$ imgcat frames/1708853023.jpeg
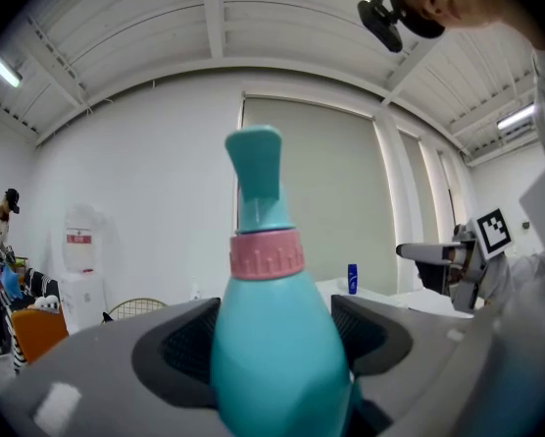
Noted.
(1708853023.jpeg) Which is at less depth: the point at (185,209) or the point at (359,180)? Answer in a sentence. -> The point at (185,209) is the nearer one.
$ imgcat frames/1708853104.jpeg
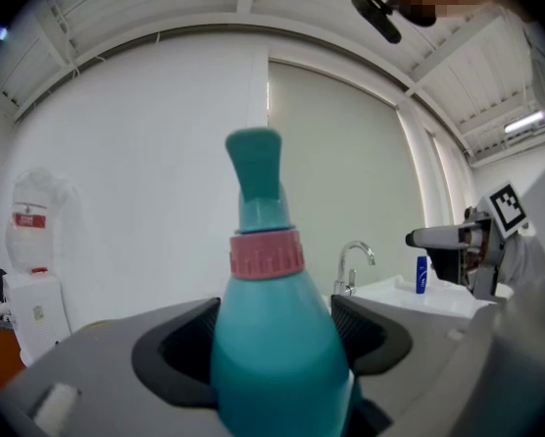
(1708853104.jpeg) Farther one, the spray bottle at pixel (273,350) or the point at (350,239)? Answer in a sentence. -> My answer is the point at (350,239).
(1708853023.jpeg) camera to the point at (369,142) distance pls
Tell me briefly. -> Close to 4.6 feet.
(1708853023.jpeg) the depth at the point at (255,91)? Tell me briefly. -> Estimated at 4.0 feet.
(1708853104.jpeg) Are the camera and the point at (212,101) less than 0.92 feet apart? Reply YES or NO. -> NO.
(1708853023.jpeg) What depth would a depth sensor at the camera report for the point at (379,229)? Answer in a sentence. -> I'd say 4.0 feet.
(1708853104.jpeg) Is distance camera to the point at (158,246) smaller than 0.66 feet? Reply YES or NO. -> NO.
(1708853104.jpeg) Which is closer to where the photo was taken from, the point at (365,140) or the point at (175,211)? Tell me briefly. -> The point at (175,211).
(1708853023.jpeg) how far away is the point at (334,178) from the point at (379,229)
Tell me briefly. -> About 2.1 feet, straight-line.
